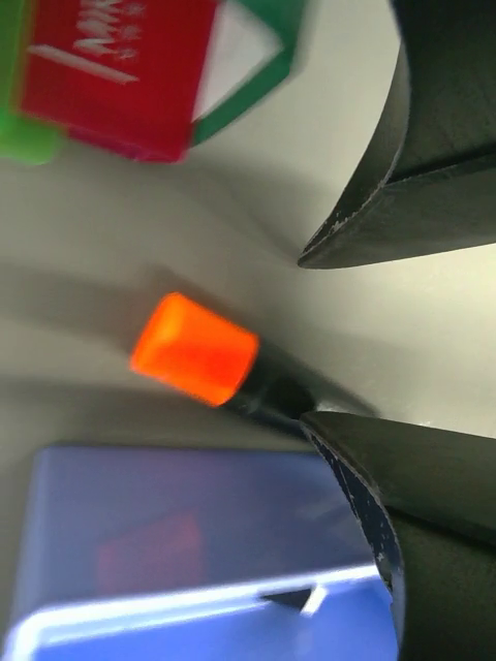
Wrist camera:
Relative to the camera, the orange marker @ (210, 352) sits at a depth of 13 cm.
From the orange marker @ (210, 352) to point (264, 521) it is 5 cm.
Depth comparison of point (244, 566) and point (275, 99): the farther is point (275, 99).
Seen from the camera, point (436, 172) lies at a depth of 6 cm.
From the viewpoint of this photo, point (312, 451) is 17 cm away.
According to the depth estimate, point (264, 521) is 12 cm from the camera.
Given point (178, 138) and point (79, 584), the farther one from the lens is point (178, 138).
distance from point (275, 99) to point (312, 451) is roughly 14 cm
